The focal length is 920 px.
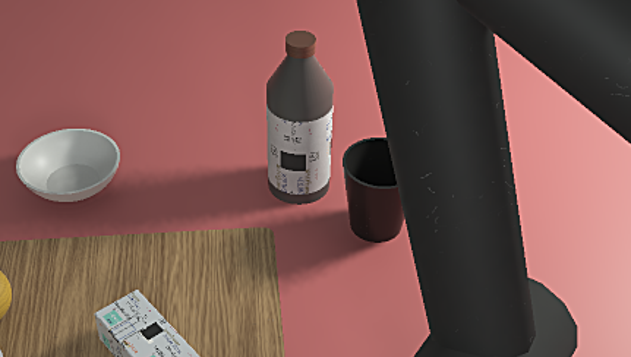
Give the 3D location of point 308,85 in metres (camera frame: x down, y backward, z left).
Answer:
(-0.091, -0.911, 0.007)

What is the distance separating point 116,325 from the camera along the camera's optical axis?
2.706ft

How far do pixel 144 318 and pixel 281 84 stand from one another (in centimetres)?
26.3

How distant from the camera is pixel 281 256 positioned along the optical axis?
944mm

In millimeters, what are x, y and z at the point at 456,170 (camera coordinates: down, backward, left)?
(-4, -488, -74)

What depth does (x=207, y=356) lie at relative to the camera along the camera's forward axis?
2.785ft

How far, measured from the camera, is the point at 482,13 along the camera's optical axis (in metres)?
0.434

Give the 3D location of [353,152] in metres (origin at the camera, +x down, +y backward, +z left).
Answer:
(-0.026, -0.945, -0.039)

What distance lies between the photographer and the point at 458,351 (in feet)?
1.844

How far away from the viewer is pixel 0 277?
2.808ft

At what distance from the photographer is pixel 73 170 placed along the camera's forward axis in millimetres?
1030

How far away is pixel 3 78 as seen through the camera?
1161 millimetres

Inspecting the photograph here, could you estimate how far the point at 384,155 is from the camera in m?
0.962
